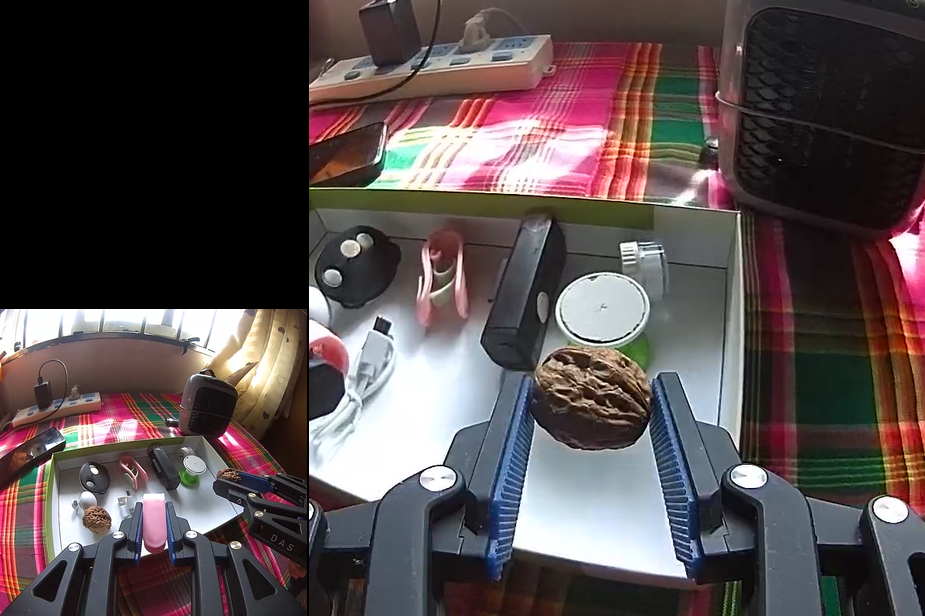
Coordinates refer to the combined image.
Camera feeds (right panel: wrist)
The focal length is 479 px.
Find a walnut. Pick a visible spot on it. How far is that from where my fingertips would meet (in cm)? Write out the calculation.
Where the fingertips would meet: at (590, 398), depth ≈ 12.9 cm
Walnut: at (593, 397), depth ≈ 10.5 cm
Forward = object depth - fingertip depth = 10.5 - 12.9 = -2.4 cm
Right of the fingertips ≈ 0.0 cm
Down from the fingertips ≈ -0.7 cm
Total distance = sqrt(forward^2 + right^2 + down^2) = sqrt((-2.4)^2 + 0.0^2 + (-0.7)^2) = 2.5 cm
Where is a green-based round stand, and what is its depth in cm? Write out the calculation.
Position in the image: (605, 311)
Edges: (556, 304), (650, 314)
Apparent span = sqrt((650 - 556)^2 + (314 - 304)^2) = 95 px
Actual span ≈ 3.4 cm
Depth = focal length * actual span / apparent span = 479 * 3.4 / 95 = 17.1 cm
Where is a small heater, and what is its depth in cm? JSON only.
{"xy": [834, 88], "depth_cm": 17.7}
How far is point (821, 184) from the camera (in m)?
0.21
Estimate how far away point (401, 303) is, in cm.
22.2
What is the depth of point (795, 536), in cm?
6.1
